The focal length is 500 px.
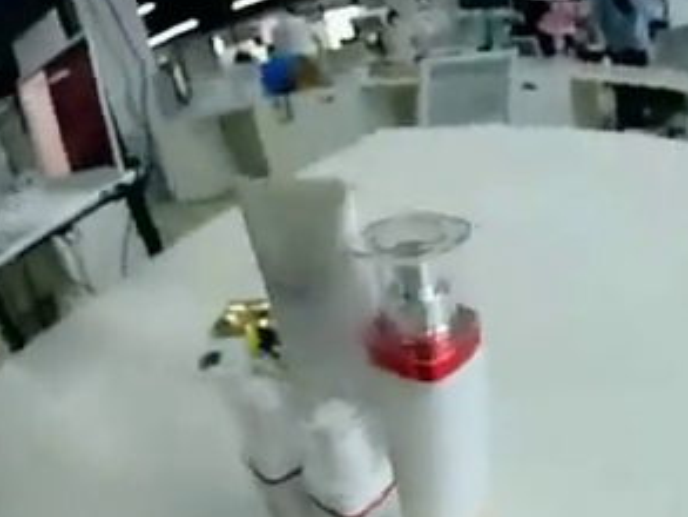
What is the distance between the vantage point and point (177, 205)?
12.843 ft

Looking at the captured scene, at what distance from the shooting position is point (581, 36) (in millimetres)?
3739

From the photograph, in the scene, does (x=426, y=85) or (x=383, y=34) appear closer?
(x=426, y=85)

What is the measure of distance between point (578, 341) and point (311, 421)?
0.28 m

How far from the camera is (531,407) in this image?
30.6cm

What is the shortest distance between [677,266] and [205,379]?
1.577 ft

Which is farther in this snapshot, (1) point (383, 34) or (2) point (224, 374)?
(1) point (383, 34)

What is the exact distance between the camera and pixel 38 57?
11.272ft

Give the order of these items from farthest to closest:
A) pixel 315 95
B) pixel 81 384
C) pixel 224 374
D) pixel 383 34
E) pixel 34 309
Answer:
pixel 383 34
pixel 315 95
pixel 34 309
pixel 81 384
pixel 224 374

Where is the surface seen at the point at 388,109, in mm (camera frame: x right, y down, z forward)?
(249, -800, 2567)

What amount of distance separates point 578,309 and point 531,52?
156.97 inches

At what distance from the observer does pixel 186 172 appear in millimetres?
3756

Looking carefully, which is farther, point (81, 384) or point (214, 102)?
point (214, 102)

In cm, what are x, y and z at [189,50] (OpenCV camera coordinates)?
(-167.9, -249.0, 522.9)

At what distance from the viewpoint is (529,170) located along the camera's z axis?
77.4 centimetres

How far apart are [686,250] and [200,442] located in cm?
53.0

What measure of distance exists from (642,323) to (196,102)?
366.6 cm

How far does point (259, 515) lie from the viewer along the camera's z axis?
26.4 cm

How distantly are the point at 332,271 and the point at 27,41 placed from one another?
4.57 metres

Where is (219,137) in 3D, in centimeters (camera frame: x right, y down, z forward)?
(-93.1, -96.7, 371.2)

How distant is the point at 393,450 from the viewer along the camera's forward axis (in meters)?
0.20

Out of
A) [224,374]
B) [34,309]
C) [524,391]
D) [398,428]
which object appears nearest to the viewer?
[398,428]

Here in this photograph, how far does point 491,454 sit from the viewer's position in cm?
27.7
